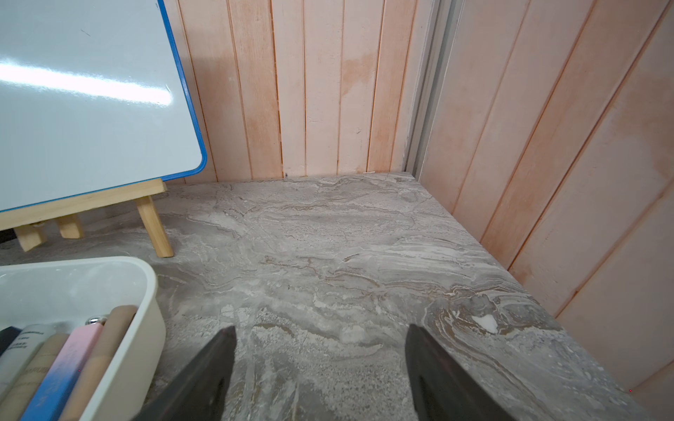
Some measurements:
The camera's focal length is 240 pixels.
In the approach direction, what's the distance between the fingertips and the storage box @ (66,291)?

9.2 centimeters

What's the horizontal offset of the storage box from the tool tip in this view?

23.4 centimeters to the left

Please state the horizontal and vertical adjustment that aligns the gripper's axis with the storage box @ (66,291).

23.4 centimeters to the left, 6.8 centimeters down

